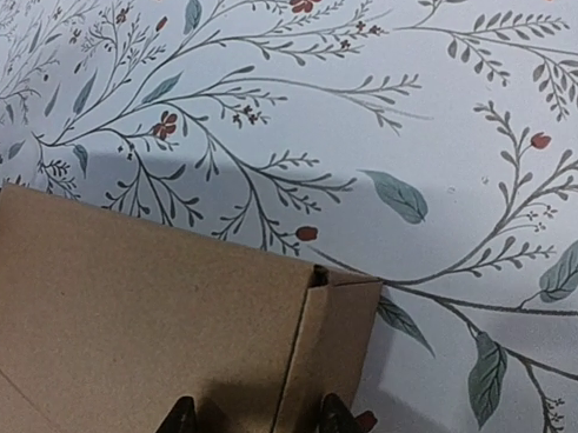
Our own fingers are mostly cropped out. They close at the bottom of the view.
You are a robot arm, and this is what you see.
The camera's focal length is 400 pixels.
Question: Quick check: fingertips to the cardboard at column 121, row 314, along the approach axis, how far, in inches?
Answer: About 1.1 inches.

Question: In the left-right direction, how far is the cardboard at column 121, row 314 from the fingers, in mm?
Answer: Left 41 millimetres.

